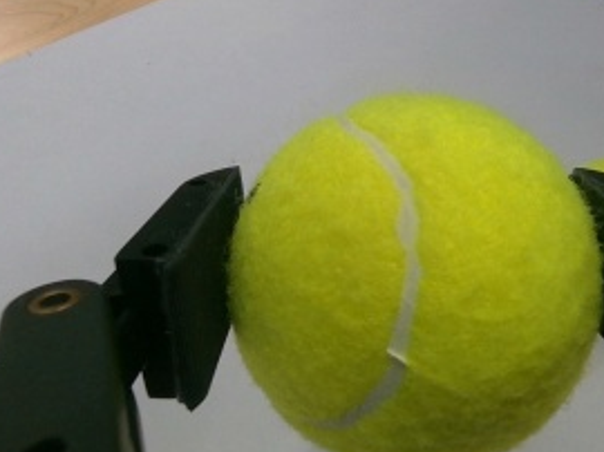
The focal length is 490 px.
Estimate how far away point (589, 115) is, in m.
0.328
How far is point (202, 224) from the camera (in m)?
0.086
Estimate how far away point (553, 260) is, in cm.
7.8
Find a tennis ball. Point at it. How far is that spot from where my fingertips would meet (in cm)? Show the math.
Where the fingertips would meet: pixel (394, 223), depth ≈ 10.8 cm
Tennis ball: pixel (414, 262), depth ≈ 7.3 cm
Forward = object depth - fingertip depth = 7.3 - 10.8 = -3.5 cm
Right of the fingertips ≈ 0.2 cm
Down from the fingertips ≈ 0.7 cm
Total distance = √(forward² + right² + down²) = √((-3.5)² + 0.2² + 0.7²) = 3.6 cm
